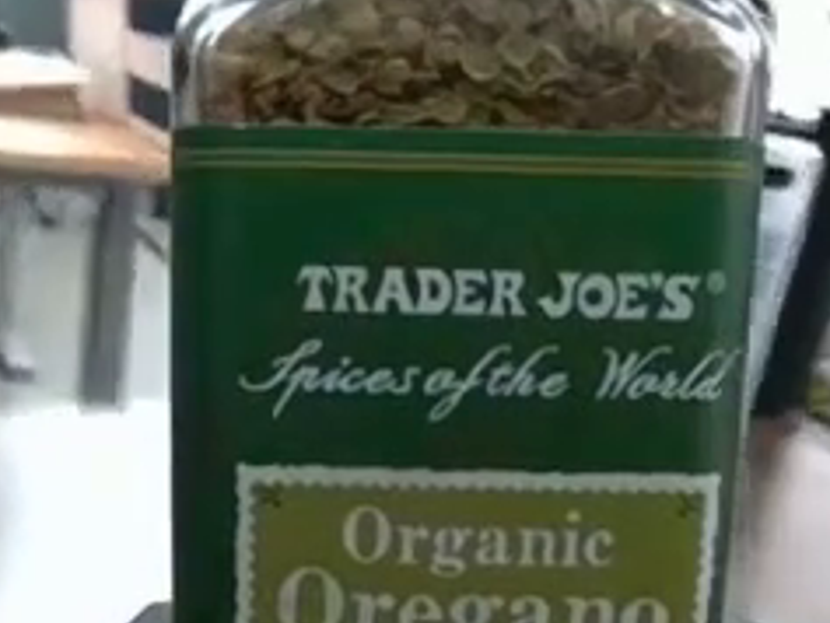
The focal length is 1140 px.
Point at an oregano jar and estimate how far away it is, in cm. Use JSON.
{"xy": [460, 421], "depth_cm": 7.6}
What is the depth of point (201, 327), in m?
0.077
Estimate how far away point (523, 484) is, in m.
0.077
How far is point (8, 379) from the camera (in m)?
2.975
